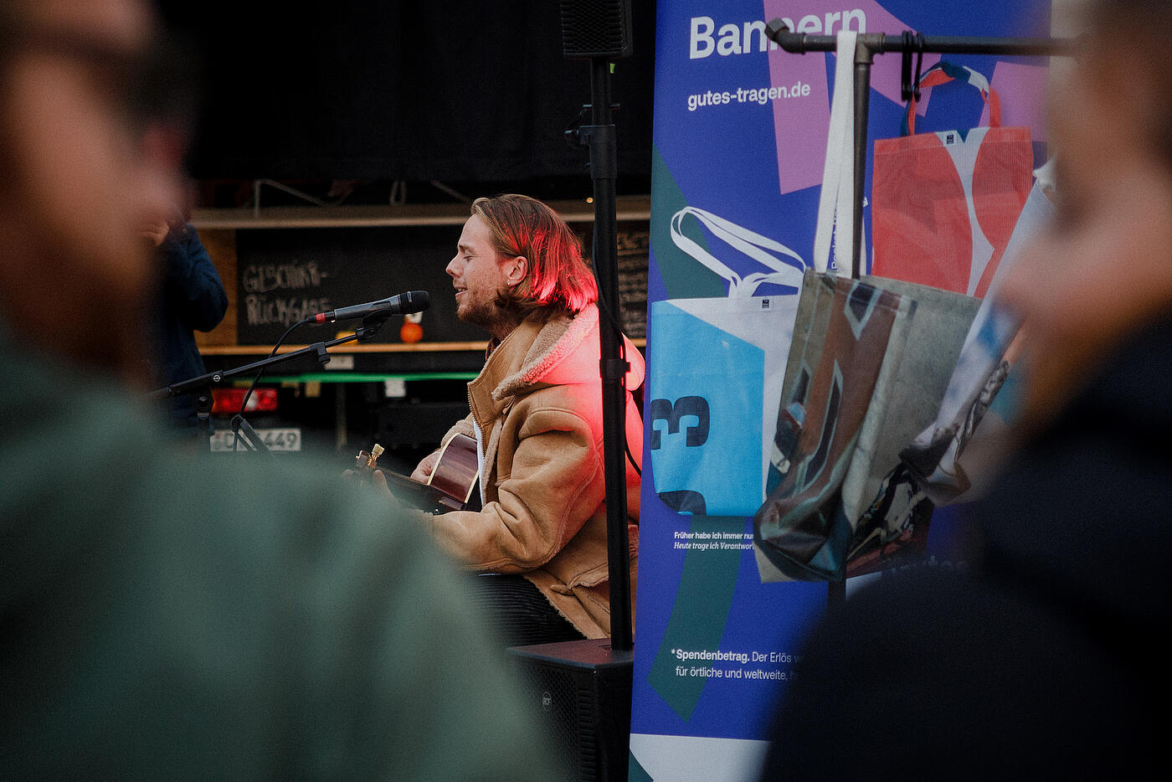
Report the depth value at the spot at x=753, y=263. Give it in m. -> 2.162
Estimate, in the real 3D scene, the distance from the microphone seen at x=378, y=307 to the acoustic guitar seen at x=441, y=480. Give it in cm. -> 40.4
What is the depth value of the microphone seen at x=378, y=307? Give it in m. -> 2.860
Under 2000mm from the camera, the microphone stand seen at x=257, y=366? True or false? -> false
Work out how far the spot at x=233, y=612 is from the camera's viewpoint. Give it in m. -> 1.129
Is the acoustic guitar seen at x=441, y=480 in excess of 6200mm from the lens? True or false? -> false
